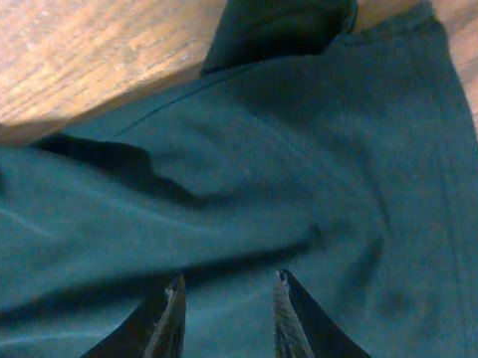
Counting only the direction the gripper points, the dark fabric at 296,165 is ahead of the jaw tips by 3 in.
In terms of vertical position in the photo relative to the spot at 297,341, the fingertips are further up.
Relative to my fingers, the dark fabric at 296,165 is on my right.
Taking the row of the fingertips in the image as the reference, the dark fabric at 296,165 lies above it.
